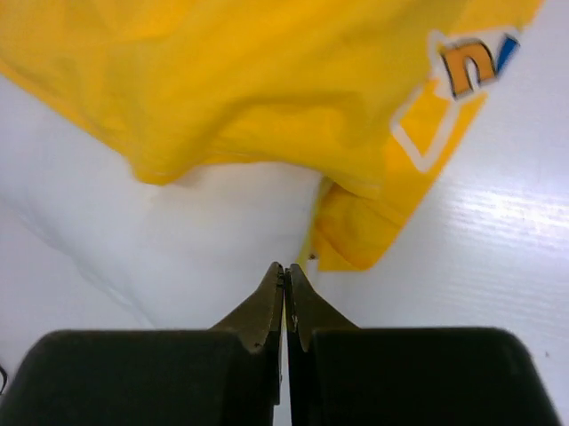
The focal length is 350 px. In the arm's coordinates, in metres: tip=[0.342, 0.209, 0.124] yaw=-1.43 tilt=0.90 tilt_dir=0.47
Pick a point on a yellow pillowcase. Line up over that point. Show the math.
Yellow pillowcase: pixel (362, 92)
Where the gripper would land: (347, 244)
Gap right in the picture ~ 0.025 m
Gap up in the picture ~ 0.086 m
Picture right, in the arm's axes = (cos(yaw), sin(yaw)) = (cos(-1.43), sin(-1.43)) = (0.140, -0.990)
Picture up, in the arm's axes = (-sin(yaw), cos(yaw)) = (0.990, 0.140)
Move = gap right * picture right + gap up * picture up = 0.025 * (0.140, -0.990) + 0.086 * (0.990, 0.140) = (0.089, -0.013) m
Target = tip + move = (0.342, 0.209) + (0.089, -0.013) = (0.431, 0.196) m
Distance to move = sqrt(0.089**2 + (-0.013)**2) = 0.090 m
Lined up to begin with (within 0.02 m)? 0.090 >= 0.02, so no
